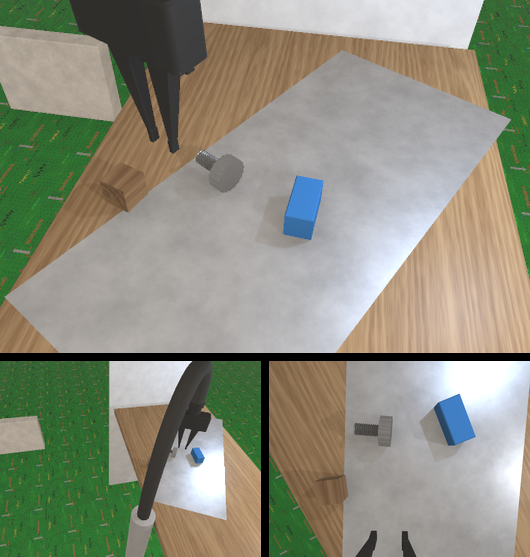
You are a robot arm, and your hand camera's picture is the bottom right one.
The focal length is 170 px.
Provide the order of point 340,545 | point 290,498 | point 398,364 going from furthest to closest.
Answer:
point 290,498
point 340,545
point 398,364

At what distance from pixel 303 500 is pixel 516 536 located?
39.0cm

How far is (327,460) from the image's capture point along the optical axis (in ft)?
0.990

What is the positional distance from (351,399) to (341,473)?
12.8 cm

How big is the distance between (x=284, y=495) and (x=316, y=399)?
114.6 cm

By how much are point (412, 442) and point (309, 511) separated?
0.724 ft

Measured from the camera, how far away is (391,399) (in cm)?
29.5

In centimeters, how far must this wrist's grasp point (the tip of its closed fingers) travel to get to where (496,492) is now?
23.8

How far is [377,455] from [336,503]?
0.101 metres

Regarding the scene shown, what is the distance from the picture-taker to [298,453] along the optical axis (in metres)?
0.301

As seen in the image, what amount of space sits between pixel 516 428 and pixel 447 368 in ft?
0.519

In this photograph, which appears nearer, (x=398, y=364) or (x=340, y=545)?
(x=398, y=364)

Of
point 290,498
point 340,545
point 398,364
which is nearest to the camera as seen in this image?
point 398,364

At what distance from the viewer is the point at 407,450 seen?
0.301m

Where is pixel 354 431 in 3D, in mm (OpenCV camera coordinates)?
(-70, -43, 267)

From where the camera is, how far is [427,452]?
302 mm

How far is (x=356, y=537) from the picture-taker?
31.1 cm

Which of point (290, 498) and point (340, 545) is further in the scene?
point (290, 498)

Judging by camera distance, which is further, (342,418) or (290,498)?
(290,498)

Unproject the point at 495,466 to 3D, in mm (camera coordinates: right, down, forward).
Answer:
(169, 13, 304)

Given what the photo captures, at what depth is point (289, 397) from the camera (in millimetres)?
294

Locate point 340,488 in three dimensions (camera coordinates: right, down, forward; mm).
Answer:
(-93, 47, 272)

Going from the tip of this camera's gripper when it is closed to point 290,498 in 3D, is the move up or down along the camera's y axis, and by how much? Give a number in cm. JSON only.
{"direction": "down", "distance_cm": 20.0}

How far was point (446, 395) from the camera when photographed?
0.295m

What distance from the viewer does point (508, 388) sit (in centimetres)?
29.5

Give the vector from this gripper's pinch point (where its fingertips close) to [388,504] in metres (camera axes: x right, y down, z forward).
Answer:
(-0.011, 0.012, 0.153)

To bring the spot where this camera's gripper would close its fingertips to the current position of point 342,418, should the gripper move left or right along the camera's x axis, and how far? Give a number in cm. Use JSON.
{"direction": "left", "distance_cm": 9.0}
